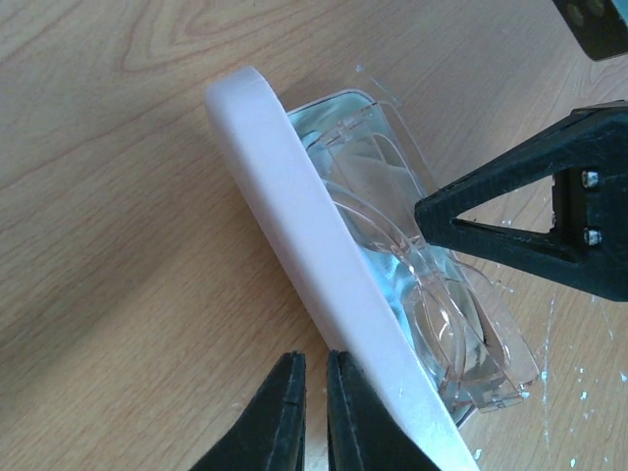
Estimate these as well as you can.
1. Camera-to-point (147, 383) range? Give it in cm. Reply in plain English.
Relative to the camera, point (147, 383) sits at a depth of 14 cm.
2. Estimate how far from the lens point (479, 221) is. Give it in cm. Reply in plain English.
Point (479, 221) sits 23 cm from the camera.
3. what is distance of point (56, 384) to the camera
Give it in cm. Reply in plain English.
Measured from the camera, point (56, 384) is 13 cm away.
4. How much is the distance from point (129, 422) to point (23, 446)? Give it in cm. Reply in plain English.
As the crow flies, point (129, 422) to point (23, 446) is 3 cm.
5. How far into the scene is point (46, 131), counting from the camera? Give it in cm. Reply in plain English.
The depth at point (46, 131) is 14 cm.
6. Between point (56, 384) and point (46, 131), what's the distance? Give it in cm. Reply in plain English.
The distance separating point (56, 384) and point (46, 131) is roughly 9 cm.
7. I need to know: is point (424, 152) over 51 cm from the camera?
nope
